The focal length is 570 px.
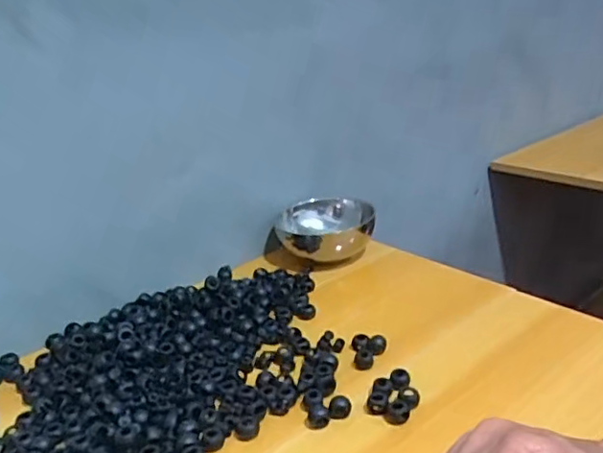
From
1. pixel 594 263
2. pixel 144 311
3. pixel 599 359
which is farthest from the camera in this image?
pixel 594 263

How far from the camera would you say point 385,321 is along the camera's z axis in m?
0.578

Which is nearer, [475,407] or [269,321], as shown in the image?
[475,407]

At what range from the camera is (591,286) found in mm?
1412

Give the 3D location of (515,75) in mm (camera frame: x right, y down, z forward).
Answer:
(436, -308, 1135)

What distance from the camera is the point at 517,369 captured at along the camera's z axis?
48.1 centimetres

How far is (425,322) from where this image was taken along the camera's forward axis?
577 mm

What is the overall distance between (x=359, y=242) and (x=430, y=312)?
137mm

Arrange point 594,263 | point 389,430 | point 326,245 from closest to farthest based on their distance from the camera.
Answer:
point 389,430 < point 326,245 < point 594,263

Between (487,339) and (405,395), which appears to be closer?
(405,395)

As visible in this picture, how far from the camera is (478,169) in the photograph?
125.4 centimetres

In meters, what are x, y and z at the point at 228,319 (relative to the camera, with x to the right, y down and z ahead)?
(-0.073, 0.093, 0.570)

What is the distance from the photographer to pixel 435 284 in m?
0.628

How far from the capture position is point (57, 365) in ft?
1.742

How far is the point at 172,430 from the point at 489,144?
991 mm

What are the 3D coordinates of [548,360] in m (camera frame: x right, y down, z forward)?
(0.215, 0.117, 0.484)

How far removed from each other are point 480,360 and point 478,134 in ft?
2.519

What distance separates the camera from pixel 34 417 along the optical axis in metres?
0.472

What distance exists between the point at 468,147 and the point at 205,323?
2.632 feet

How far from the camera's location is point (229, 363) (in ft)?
1.679

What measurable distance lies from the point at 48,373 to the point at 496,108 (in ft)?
3.135

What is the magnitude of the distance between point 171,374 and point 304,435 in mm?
140
